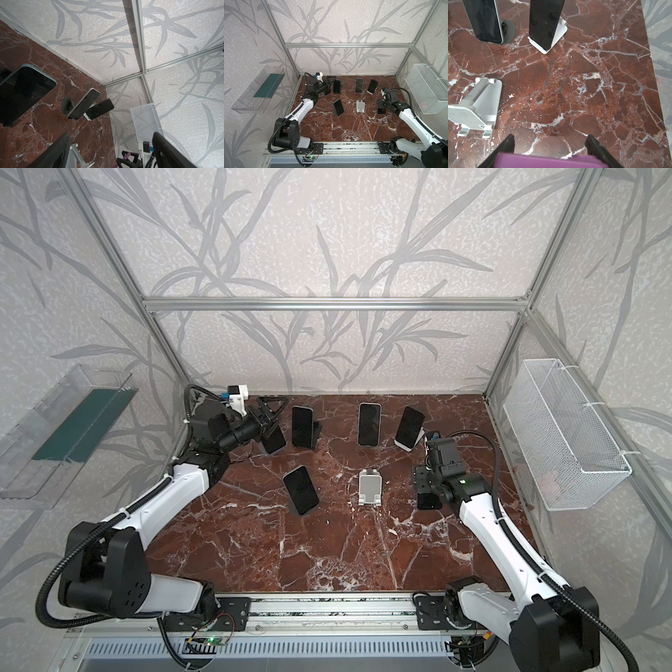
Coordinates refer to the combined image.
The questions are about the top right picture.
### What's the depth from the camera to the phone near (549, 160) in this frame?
Roughly 57 mm

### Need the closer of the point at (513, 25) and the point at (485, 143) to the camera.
The point at (485, 143)

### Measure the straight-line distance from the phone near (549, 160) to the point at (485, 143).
Roughly 237 mm

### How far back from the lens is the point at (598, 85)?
Roughly 276 mm

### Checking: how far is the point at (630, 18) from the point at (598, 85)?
Roughly 252 mm

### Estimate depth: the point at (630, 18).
Roughly 345 mm

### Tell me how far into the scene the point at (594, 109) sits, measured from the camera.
Roughly 260 mm

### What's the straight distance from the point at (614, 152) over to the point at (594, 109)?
Roughly 104 mm

